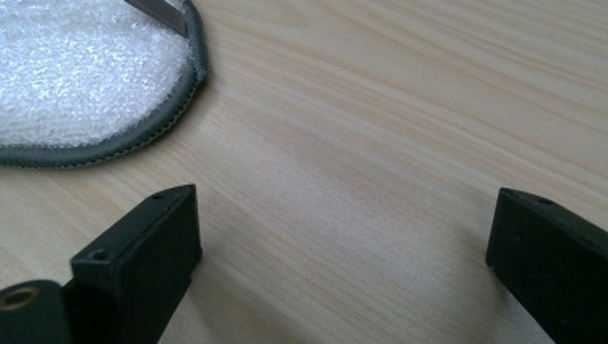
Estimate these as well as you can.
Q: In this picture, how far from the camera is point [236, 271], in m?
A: Close to 0.099 m.
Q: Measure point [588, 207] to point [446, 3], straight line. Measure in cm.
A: I'd say 10.4 cm.
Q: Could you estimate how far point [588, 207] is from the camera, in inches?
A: 4.2 in or so.
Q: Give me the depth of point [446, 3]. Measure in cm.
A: It's 15.7 cm away.
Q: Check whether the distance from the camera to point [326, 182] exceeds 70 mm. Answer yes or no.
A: Yes
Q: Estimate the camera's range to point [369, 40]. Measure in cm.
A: About 14.5 cm from the camera.
